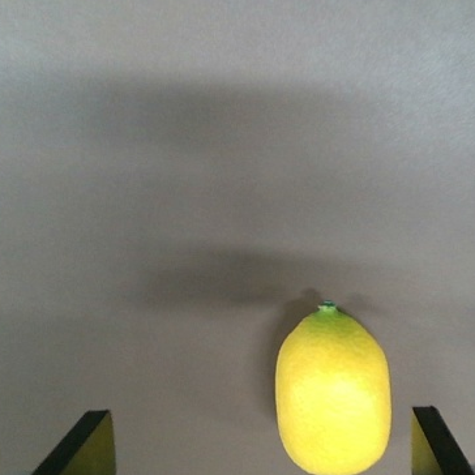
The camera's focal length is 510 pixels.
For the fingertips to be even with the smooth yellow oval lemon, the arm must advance 0.07 m.
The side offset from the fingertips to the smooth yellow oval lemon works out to 0.03 m to the right.
